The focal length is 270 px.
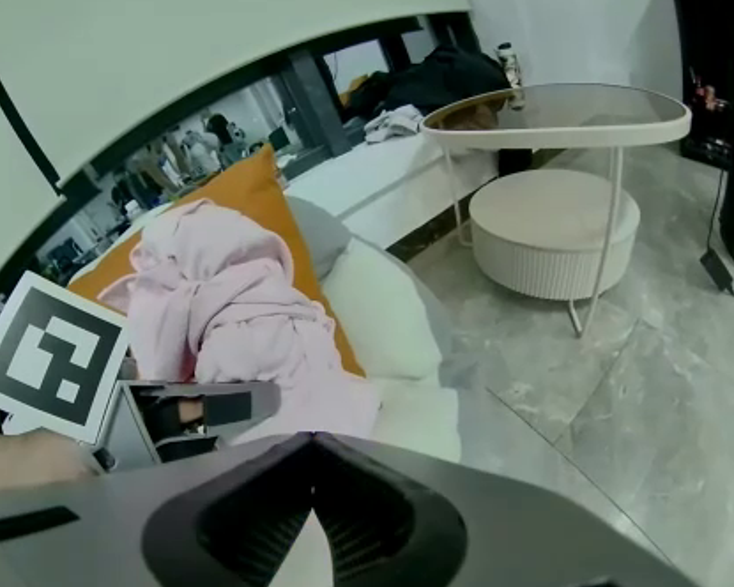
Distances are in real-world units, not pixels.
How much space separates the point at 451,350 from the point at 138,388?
0.36 metres

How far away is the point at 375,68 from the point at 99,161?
1395mm

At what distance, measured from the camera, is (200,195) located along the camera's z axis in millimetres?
284

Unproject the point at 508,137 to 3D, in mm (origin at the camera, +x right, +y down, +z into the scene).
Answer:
(214, -228, 352)

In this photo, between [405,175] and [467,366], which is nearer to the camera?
[467,366]

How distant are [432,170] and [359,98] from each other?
0.60 metres

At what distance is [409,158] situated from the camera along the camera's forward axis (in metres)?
0.77

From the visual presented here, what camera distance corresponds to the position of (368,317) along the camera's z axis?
37.2 cm

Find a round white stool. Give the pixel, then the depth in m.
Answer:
[556,228], 0.538 m

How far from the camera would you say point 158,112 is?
1.656 ft

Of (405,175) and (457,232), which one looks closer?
(405,175)

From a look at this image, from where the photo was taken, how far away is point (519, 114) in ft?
2.23

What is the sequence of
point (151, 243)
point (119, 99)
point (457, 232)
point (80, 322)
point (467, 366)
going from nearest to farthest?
1. point (80, 322)
2. point (151, 243)
3. point (467, 366)
4. point (119, 99)
5. point (457, 232)

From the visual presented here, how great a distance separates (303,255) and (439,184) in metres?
0.72

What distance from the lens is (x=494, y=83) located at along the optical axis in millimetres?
759

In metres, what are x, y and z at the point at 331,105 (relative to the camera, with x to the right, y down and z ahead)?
(-0.098, -0.629, 0.784)

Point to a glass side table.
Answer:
[563, 115]

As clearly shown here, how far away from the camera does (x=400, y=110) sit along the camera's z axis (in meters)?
0.74

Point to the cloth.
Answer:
(223, 296)

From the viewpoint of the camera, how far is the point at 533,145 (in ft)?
1.11

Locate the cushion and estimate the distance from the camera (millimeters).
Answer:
(273,182), 316 millimeters
